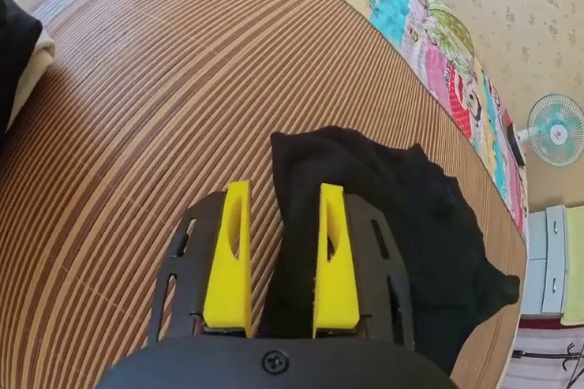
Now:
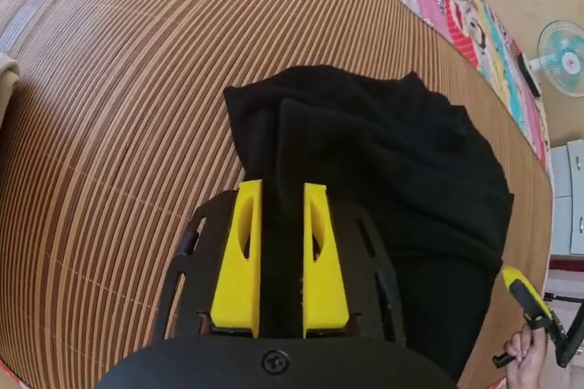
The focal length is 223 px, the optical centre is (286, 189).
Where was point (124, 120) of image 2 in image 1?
[164, 143]
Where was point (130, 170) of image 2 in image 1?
[163, 194]
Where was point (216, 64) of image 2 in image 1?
[257, 111]
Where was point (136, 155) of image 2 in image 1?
[171, 181]
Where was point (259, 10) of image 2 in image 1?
[298, 66]
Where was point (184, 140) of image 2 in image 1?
[219, 177]
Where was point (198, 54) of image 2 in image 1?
[242, 97]
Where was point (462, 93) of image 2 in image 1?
[455, 164]
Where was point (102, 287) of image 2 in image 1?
[111, 302]
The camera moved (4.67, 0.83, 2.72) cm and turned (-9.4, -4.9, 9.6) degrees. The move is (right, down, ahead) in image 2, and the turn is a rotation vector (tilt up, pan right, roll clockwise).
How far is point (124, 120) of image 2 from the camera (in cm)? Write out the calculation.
Same point in image 1: (164, 143)
Lens distortion: too large to triangulate
Estimated depth ≈ 18.7 cm
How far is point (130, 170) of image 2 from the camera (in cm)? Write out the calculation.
Same point in image 1: (163, 194)
Lens distortion: too large to triangulate
Estimated depth ≈ 18.7 cm
